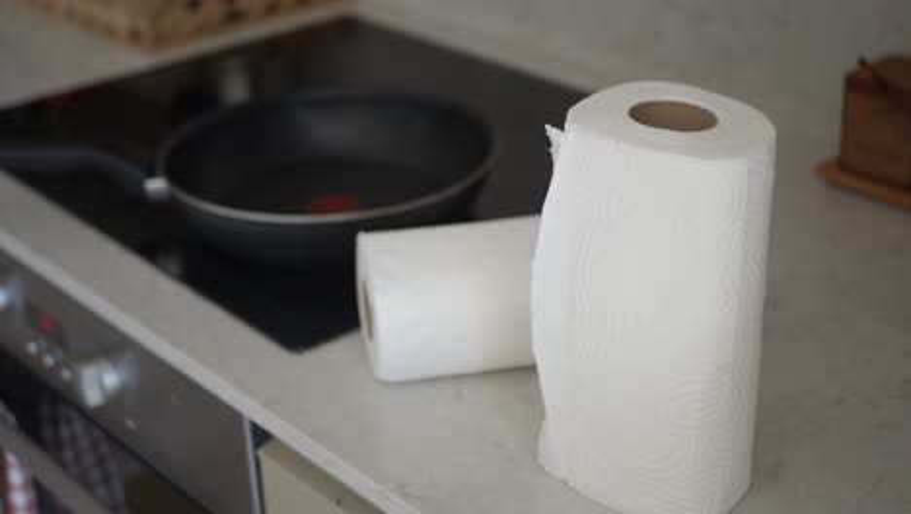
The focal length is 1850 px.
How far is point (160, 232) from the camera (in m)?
1.573
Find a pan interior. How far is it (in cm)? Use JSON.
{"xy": [327, 156], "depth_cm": 170.6}
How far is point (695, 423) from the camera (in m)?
1.205
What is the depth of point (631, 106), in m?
1.197
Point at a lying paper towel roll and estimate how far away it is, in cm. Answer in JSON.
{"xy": [446, 298], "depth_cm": 132.9}
